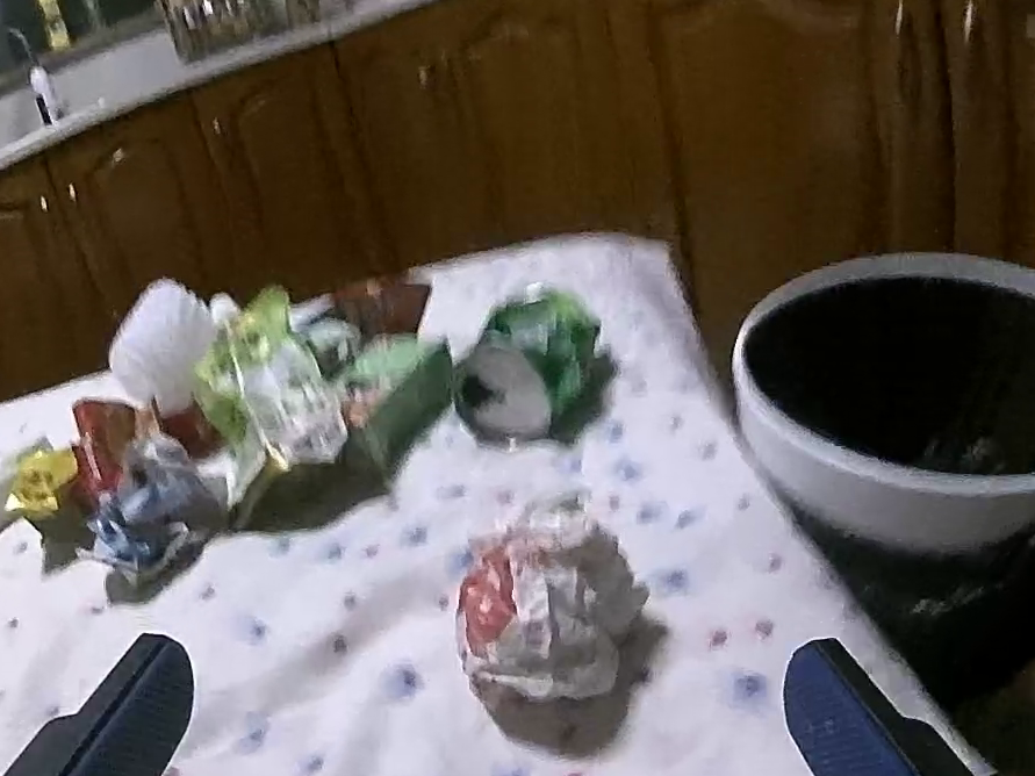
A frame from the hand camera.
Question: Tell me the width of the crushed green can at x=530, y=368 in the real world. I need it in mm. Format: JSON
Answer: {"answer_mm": 55}

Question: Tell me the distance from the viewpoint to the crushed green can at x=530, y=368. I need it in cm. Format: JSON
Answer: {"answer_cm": 31.9}

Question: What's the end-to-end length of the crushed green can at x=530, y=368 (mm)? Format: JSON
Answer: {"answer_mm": 87}

